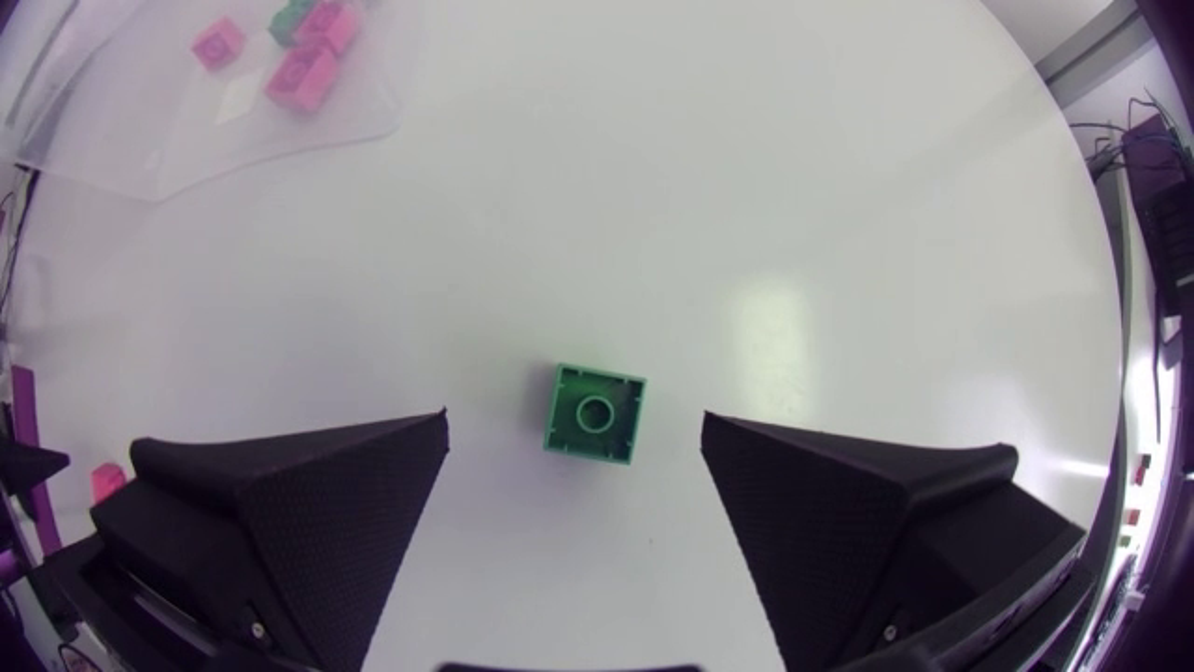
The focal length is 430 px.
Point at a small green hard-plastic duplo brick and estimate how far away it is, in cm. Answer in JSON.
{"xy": [599, 394], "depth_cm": 15.1}
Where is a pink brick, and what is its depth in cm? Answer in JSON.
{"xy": [308, 71], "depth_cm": 17.3}
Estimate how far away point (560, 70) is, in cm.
18.8
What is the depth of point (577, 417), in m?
0.15
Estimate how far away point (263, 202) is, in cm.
17.9
